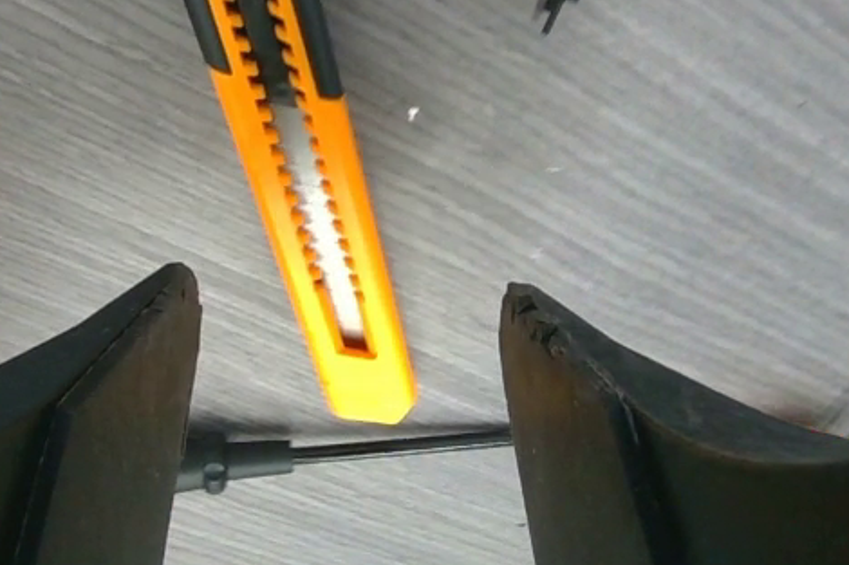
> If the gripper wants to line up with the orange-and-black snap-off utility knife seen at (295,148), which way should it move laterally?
left
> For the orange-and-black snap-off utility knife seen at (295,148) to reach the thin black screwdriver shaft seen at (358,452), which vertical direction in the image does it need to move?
down
